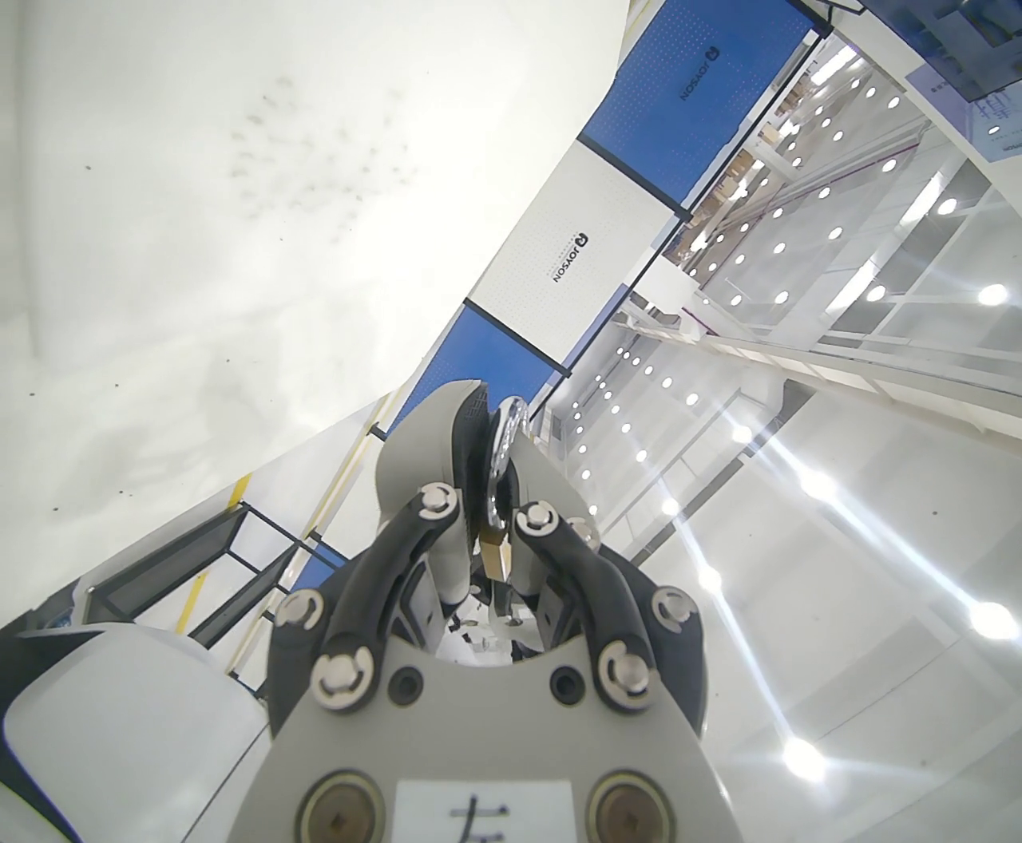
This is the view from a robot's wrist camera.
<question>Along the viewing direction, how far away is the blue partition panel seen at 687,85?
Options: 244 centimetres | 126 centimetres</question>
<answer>244 centimetres</answer>
